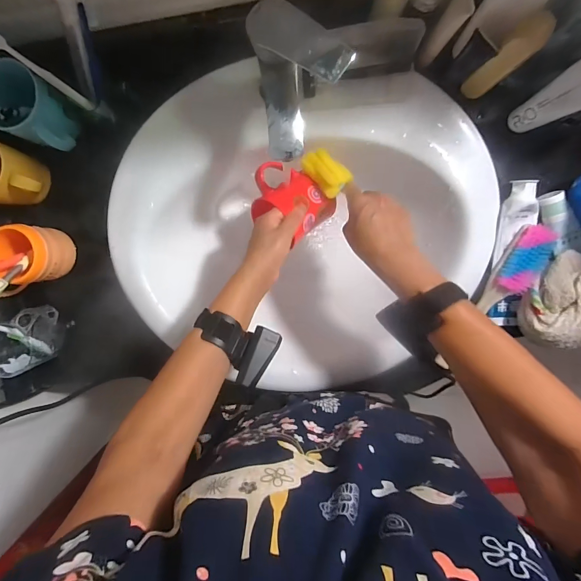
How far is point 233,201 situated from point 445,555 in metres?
0.558

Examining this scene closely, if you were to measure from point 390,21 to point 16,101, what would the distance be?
47.3cm

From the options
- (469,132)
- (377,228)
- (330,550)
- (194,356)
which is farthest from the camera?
(469,132)

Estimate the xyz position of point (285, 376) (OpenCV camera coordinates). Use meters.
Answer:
(-0.010, 0.122, 0.527)

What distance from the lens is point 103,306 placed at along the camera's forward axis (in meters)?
0.628

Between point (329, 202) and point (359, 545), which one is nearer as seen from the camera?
point (359, 545)

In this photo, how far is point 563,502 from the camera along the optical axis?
0.266 m

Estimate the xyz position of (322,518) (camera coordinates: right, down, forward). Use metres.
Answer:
(0.018, 0.135, 0.226)

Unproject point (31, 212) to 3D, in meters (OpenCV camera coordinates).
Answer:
(-0.416, -0.126, 0.523)

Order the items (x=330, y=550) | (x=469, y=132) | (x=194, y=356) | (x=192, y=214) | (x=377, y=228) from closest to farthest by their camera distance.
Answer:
(x=330, y=550)
(x=194, y=356)
(x=377, y=228)
(x=469, y=132)
(x=192, y=214)

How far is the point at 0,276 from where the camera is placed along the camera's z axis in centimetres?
42.4

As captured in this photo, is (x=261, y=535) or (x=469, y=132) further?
(x=469, y=132)

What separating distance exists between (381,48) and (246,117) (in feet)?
0.618

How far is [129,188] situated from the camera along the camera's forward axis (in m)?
0.477

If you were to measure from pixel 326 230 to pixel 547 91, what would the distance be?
34.2cm

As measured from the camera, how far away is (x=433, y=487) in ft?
0.858

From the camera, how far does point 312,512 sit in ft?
0.756

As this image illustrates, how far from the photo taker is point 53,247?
454 mm

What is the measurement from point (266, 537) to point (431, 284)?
0.853 ft

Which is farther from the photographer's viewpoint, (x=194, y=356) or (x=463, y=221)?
(x=463, y=221)

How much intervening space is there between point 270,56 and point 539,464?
0.423m

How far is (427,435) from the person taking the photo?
0.348 meters

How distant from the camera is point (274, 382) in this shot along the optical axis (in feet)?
1.715
